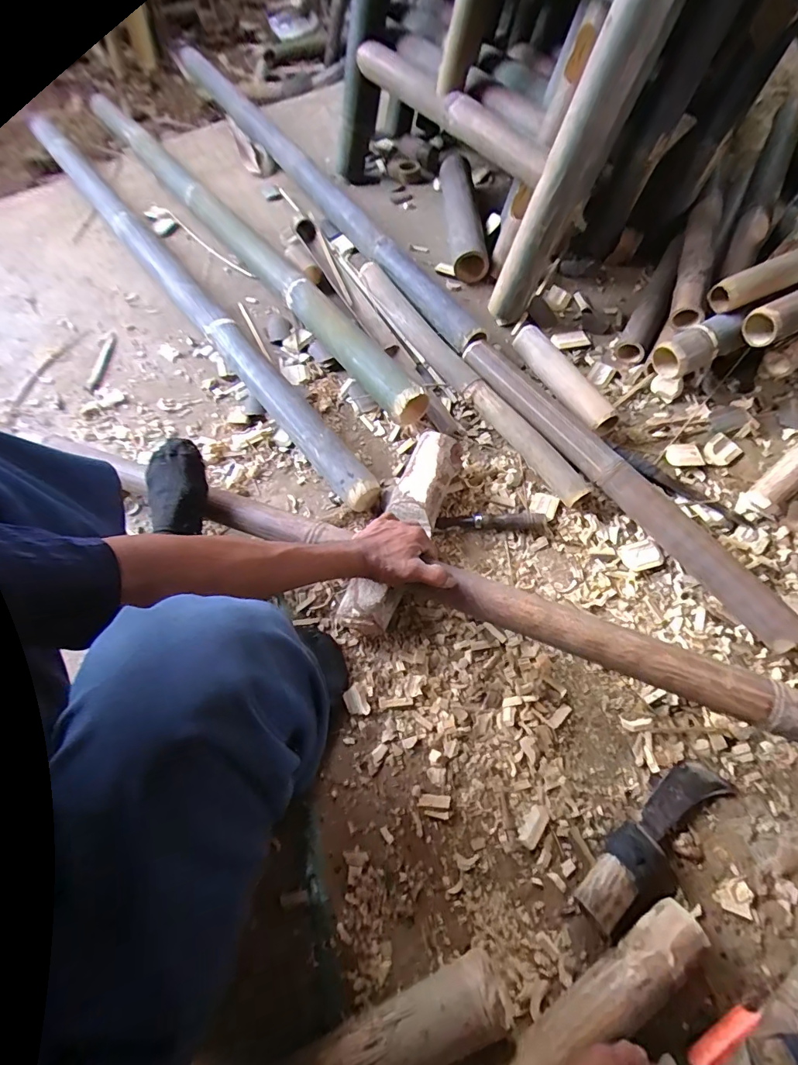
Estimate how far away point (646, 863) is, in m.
0.52
